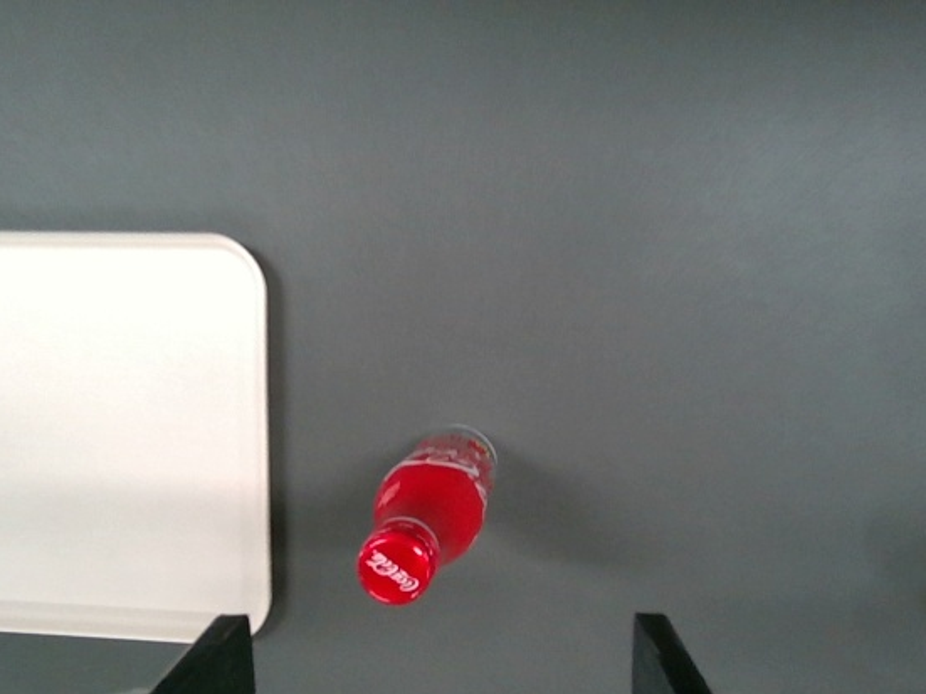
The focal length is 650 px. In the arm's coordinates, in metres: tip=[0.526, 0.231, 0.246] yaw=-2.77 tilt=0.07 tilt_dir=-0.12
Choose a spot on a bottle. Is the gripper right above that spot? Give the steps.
Bottle: at (429, 508)
Going straight down, the gripper lands at: (479, 481)
Offset right in the image ≈ -0.018 m
Offset up in the image ≈ -0.002 m
Image right, in the arm's axes = (cos(yaw), sin(yaw)) = (cos(-2.77), sin(-2.77)) = (-0.932, -0.363)
Image up, in the arm's axes = (-sin(yaw), cos(yaw)) = (0.363, -0.932)
Move = offset right · image right + offset up · image up = -0.018 · (-0.932, -0.363) + (-0.002) · (0.363, -0.932) = (0.016, 0.008) m
Target = tip + move = (0.526, 0.231) + (0.016, 0.008) = (0.542, 0.239) m
Distance to move = √(0.016² + 0.008²) = 0.018 m
Lined up (within 0.02 m)? 0.018 < 0.02, so yes
